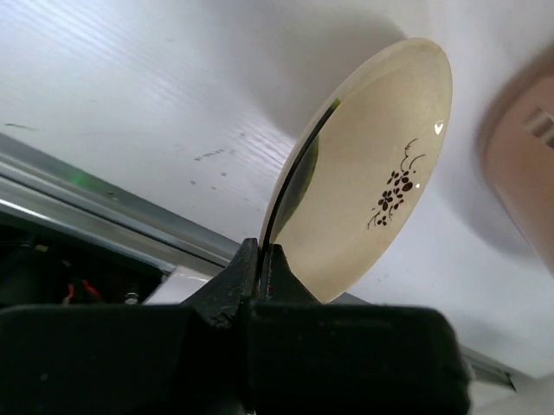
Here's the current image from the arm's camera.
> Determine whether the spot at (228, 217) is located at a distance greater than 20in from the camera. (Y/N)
N
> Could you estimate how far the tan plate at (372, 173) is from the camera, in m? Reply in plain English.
The tan plate at (372, 173) is at a depth of 0.209m.
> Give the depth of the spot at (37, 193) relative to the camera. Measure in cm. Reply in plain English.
The spot at (37, 193) is at a depth of 24.9cm.
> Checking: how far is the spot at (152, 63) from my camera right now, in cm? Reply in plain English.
From the lens, the spot at (152, 63) is about 19.5cm away.
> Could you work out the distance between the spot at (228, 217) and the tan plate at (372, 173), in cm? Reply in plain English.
The segment joining the spot at (228, 217) and the tan plate at (372, 173) has a length of 12.7cm.
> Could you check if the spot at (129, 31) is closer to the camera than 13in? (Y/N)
Y
